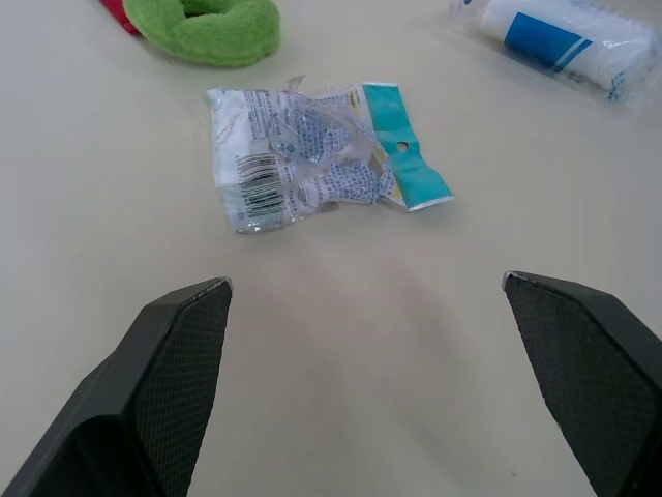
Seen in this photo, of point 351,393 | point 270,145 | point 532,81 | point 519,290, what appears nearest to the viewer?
point 519,290

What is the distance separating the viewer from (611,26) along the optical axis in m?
0.203

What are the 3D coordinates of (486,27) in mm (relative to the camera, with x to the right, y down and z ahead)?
(84, -121, 219)

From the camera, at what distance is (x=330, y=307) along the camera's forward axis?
145 mm

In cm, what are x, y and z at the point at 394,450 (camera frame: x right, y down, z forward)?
(1.8, 5.8, 11.6)

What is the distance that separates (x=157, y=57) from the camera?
191 mm

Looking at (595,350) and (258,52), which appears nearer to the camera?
(595,350)

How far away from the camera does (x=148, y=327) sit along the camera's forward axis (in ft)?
0.228

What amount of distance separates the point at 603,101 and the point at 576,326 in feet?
0.682

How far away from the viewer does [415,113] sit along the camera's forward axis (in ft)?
0.659

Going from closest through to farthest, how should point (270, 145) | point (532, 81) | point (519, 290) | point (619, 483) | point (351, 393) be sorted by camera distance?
point (619, 483), point (519, 290), point (351, 393), point (270, 145), point (532, 81)

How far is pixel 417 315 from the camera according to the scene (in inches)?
5.74

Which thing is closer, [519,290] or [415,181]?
[519,290]

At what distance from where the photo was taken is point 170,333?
0.068m

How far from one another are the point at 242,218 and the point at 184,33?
95 millimetres

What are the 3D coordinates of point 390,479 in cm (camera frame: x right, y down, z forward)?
(1.6, 6.2, 10.9)

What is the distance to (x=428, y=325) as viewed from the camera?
14.3cm

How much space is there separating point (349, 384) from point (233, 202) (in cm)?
8.0

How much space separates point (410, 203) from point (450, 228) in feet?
0.066

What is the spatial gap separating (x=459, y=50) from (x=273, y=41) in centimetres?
10.6

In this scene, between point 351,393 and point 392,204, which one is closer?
point 351,393

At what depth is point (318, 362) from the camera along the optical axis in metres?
0.131

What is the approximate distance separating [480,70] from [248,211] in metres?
0.157
